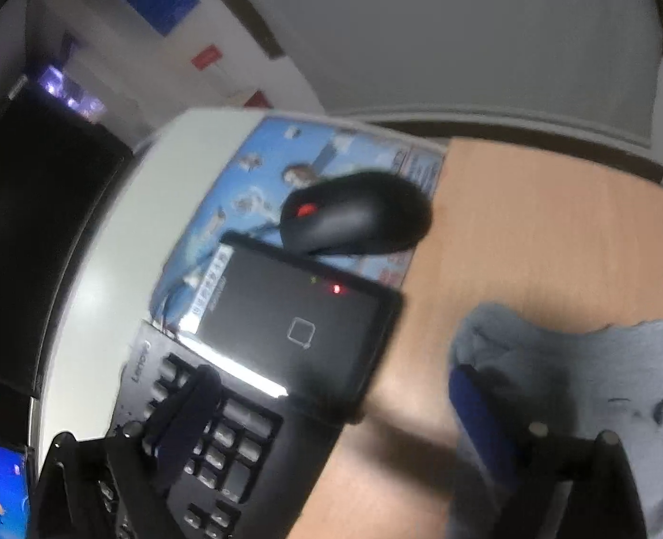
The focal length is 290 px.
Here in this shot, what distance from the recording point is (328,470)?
0.141 metres

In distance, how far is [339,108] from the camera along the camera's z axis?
4.816ft

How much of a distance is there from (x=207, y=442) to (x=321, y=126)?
0.894ft

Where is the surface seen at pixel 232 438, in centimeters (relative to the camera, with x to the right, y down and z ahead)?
(-6.0, 10.0, 14.9)

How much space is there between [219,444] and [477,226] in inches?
8.37

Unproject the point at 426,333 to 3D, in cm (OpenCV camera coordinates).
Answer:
(5.3, 3.6, 15.8)

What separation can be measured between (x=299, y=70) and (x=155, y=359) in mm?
1559

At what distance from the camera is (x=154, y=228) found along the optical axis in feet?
0.830

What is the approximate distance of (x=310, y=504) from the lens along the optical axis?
13.3cm

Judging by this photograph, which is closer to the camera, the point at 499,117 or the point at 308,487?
the point at 308,487

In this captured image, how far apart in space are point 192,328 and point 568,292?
23.7cm

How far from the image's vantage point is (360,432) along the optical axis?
146mm

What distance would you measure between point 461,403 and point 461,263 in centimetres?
9.9

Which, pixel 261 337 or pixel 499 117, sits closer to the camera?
pixel 261 337

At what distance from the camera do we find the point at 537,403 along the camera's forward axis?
0.112m

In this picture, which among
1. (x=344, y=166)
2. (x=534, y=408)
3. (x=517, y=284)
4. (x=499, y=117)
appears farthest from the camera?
(x=499, y=117)

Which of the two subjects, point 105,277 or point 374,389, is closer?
point 374,389

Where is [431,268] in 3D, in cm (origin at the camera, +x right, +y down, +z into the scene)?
(6.1, -0.1, 17.4)

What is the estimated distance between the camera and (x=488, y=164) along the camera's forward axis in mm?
190

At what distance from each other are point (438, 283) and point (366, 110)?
58.79 inches

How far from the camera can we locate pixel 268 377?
0.521 ft

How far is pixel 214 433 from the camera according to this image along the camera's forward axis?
5.92 inches

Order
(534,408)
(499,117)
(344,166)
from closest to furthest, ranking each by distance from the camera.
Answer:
(534,408) < (344,166) < (499,117)
